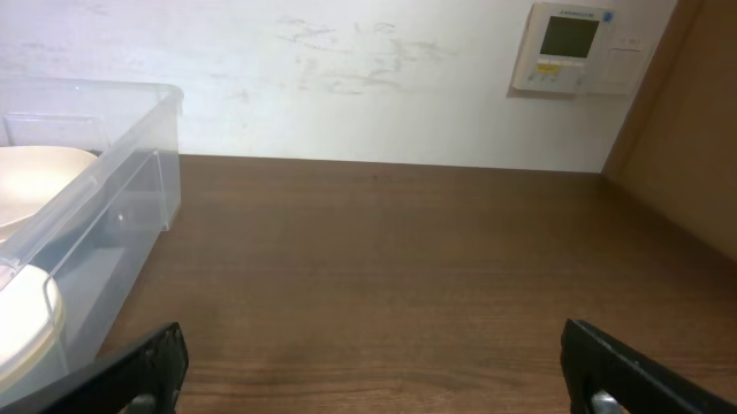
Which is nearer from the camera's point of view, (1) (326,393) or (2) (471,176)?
(1) (326,393)

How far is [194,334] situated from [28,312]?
11.8 centimetres

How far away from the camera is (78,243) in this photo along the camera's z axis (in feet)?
0.727

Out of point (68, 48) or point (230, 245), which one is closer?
point (230, 245)

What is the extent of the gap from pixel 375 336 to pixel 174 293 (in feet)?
0.599

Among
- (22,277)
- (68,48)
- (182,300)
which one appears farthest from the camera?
(68,48)

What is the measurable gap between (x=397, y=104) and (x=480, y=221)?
22.5 cm

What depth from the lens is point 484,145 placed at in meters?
0.633

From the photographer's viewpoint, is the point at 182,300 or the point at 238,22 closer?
the point at 182,300

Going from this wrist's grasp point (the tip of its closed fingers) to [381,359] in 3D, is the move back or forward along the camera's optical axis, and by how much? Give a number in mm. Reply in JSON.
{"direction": "forward", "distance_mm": 197}

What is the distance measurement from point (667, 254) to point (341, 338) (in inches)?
17.06

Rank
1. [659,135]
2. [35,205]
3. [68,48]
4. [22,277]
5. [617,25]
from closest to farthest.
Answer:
[22,277] < [35,205] < [68,48] < [617,25] < [659,135]

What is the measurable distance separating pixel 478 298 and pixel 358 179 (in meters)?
0.270

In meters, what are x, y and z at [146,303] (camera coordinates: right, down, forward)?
(-0.187, 0.084, 0.318)

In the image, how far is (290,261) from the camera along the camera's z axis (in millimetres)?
387

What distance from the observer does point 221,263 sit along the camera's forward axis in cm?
37.3

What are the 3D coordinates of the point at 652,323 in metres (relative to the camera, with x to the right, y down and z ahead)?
(0.276, 0.114, 0.356)

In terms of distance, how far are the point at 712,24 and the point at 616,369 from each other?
0.678 metres

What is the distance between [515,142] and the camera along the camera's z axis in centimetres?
63.5

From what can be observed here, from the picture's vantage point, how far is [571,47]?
554 mm

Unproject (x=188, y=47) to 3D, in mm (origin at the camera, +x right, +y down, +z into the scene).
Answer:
(-247, -220, 517)

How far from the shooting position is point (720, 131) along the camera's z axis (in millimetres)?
500

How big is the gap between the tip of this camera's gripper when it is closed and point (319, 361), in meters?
0.211

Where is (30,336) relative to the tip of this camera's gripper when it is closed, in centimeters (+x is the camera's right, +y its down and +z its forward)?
(-17.6, 3.4, 10.1)

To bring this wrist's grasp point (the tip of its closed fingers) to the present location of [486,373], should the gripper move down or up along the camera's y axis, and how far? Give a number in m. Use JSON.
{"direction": "down", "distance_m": 0.096}

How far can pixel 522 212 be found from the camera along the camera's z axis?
1.734 feet

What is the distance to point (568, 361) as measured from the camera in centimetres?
9.1
